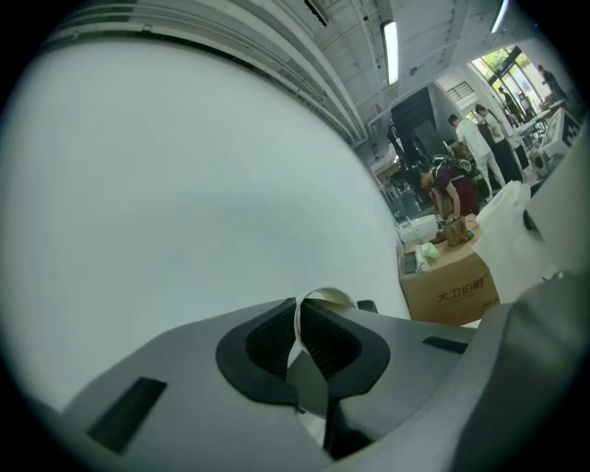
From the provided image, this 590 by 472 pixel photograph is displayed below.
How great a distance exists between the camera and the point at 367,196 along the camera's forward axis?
1.098m

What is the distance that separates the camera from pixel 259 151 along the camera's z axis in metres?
0.309

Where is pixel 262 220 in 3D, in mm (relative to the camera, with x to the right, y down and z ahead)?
(-54, -23, 233)

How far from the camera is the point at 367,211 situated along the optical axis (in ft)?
2.783

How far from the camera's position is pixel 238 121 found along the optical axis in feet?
0.998

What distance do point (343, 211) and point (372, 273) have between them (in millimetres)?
270

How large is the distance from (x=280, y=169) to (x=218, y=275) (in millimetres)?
294

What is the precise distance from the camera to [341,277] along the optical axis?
13.07 inches

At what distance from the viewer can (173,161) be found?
0.155 m

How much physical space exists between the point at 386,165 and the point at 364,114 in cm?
258.0

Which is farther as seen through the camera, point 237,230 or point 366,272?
point 366,272

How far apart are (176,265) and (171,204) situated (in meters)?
0.077

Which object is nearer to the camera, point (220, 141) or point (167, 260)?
point (167, 260)

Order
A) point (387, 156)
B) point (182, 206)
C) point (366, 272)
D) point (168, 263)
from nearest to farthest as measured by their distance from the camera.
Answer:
1. point (168, 263)
2. point (182, 206)
3. point (366, 272)
4. point (387, 156)

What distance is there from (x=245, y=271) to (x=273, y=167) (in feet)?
0.852

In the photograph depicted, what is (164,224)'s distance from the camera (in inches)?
5.00

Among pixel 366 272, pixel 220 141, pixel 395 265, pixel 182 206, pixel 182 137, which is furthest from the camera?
pixel 395 265

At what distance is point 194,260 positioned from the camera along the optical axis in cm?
14.0

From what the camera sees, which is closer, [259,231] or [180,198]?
[180,198]

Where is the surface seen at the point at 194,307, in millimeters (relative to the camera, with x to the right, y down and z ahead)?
(-105, 78, 120)

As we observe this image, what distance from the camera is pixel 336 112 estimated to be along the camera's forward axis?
163.3 cm

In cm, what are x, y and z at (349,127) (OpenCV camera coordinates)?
(104.8, -199.5, 213.2)

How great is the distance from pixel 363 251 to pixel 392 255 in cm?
62.0
